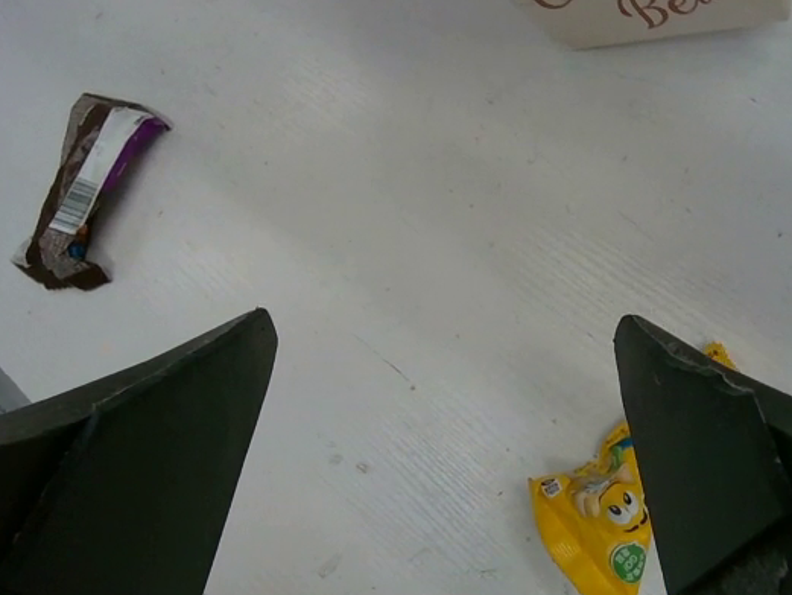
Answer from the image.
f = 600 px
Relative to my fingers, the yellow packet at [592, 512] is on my right.
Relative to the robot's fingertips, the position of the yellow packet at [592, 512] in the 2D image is lower.
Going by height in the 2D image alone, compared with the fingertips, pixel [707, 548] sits lower.
